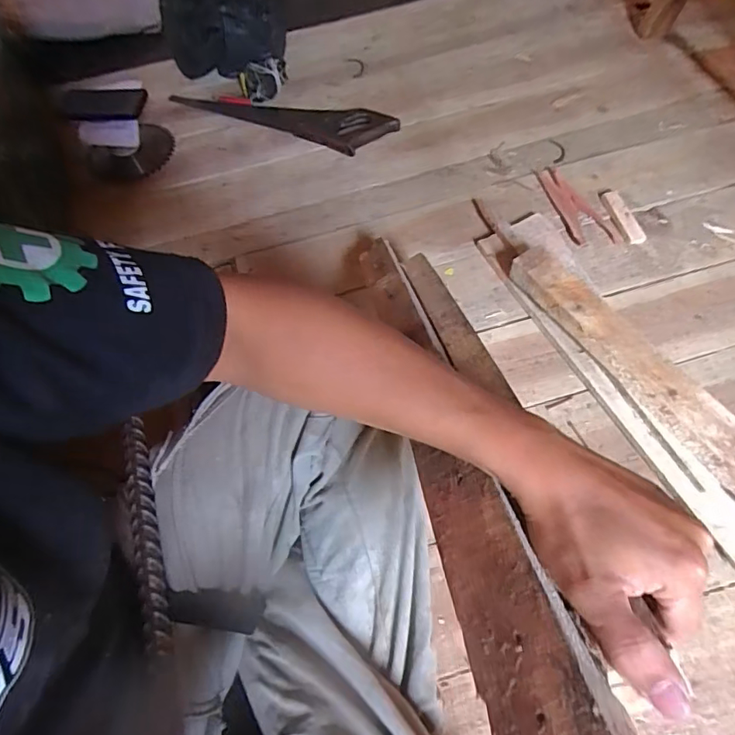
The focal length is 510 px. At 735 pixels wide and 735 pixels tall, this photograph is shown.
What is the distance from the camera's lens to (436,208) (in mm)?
870

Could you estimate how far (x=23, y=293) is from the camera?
8.82 inches

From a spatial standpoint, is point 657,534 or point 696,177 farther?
point 696,177

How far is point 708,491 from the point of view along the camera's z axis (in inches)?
22.96

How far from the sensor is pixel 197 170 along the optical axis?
37.69 inches

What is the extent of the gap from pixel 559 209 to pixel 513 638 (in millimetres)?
747

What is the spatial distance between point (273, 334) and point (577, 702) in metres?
0.23

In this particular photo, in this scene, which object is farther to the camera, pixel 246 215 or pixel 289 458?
pixel 246 215

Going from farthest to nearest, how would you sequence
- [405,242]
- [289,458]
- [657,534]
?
[405,242], [289,458], [657,534]

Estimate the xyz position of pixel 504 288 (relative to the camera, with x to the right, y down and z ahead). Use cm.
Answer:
(20.9, -12.0, 77.4)

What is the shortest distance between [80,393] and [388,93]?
1027 mm

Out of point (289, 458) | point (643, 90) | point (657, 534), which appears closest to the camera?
point (657, 534)

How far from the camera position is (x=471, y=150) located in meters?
0.92

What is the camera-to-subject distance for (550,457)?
0.921 ft

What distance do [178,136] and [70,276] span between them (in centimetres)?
90.2

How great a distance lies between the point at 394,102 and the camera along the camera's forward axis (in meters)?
1.00

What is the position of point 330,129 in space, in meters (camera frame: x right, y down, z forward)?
(-0.069, -0.445, 0.951)

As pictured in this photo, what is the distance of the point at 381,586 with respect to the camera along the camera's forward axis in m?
0.47

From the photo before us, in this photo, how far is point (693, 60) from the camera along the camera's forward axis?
1.00 m

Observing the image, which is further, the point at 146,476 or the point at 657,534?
the point at 146,476

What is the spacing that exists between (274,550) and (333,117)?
82.3 cm

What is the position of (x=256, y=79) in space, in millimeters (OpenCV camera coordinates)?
(-221, -571, 1007)

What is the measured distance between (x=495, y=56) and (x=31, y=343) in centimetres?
113.5
